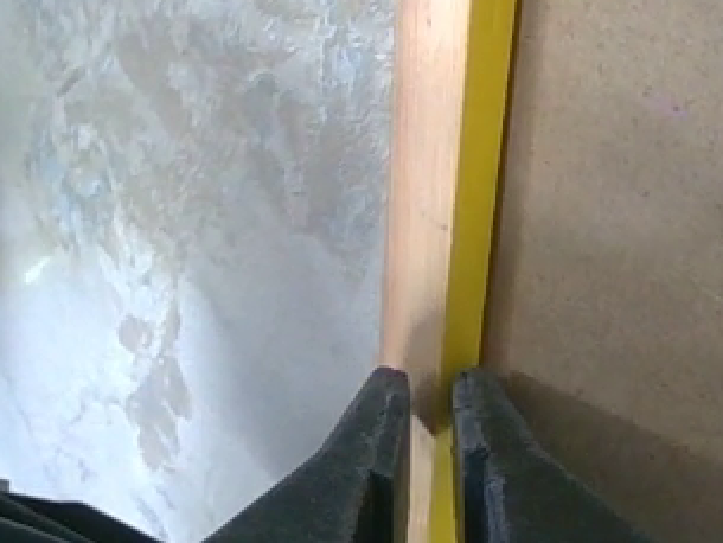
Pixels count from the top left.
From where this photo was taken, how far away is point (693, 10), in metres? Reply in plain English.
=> The camera sees point (693, 10) at a depth of 0.107m.
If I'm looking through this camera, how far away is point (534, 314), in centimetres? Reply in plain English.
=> The depth of point (534, 314) is 14.0cm.
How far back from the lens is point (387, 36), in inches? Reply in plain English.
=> Point (387, 36) sits 6.7in from the camera.
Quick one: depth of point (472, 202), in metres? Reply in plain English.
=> Measured from the camera, point (472, 202) is 0.140m away.
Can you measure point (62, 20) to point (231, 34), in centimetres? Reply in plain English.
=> The distance of point (62, 20) from point (231, 34) is about 10.0cm.
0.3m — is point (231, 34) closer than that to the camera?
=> yes
